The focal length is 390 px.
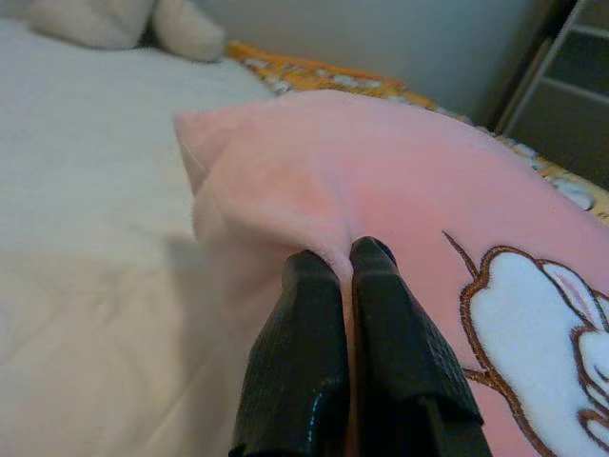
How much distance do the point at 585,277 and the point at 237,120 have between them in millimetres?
173

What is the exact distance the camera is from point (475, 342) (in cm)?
11.1

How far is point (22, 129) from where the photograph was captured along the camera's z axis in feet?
1.73

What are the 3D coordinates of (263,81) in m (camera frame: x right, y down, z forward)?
(-0.129, -0.423, 1.121)

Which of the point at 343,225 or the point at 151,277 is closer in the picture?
the point at 343,225

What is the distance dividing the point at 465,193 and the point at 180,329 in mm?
247

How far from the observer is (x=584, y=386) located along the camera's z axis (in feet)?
0.34

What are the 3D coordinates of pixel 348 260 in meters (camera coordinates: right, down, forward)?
(0.009, 0.008, 0.089)

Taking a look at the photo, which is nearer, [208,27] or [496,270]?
[496,270]

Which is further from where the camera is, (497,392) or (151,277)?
(151,277)

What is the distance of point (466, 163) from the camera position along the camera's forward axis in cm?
18.2

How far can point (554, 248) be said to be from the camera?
15.9 centimetres

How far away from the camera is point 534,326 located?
12.2cm

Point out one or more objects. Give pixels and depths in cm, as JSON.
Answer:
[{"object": "pink pillow", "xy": [381, 181], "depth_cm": 15.1}]

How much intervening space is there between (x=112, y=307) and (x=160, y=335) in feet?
0.16

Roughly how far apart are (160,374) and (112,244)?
161 mm

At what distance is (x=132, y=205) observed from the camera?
0.45m

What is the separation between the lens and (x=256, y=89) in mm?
1006
